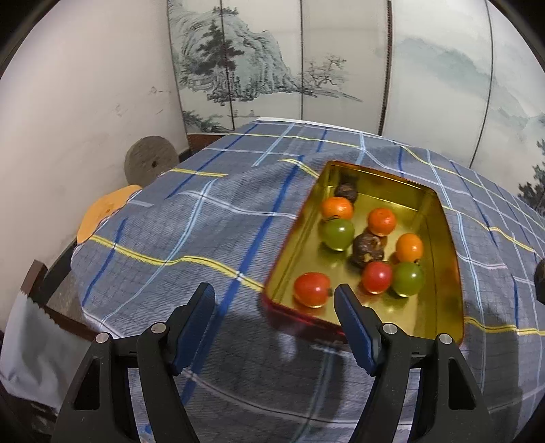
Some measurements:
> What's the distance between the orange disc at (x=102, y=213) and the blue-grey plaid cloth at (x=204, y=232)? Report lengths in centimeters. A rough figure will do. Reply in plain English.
The distance separating the orange disc at (x=102, y=213) and the blue-grey plaid cloth at (x=204, y=232) is roughly 60 cm.
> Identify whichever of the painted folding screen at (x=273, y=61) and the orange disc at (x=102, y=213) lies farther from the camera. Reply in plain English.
Of the two, the painted folding screen at (x=273, y=61) and the orange disc at (x=102, y=213), the farther is the painted folding screen.
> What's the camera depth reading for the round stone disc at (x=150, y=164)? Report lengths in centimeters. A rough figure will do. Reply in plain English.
Along the camera's viewing axis, the round stone disc at (x=150, y=164) is 128 cm out.
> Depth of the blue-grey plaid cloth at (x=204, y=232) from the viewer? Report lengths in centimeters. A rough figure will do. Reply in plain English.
Looking through the camera, the blue-grey plaid cloth at (x=204, y=232) is about 26 cm away.
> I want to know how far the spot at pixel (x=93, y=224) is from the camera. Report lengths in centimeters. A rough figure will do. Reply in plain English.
In this image, the depth of the spot at pixel (x=93, y=224) is roughly 52 cm.
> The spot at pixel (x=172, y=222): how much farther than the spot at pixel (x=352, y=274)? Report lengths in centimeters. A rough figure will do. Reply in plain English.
With the spot at pixel (x=352, y=274) set to zero depth, the spot at pixel (x=172, y=222) sits at 5 cm.
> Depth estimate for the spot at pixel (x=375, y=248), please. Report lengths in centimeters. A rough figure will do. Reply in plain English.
In camera coordinates, the spot at pixel (x=375, y=248) has a depth of 20 cm.
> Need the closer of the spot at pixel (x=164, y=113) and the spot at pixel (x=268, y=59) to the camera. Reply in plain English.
From the camera's viewpoint, the closer of the spot at pixel (x=164, y=113) and the spot at pixel (x=268, y=59) is the spot at pixel (x=268, y=59).
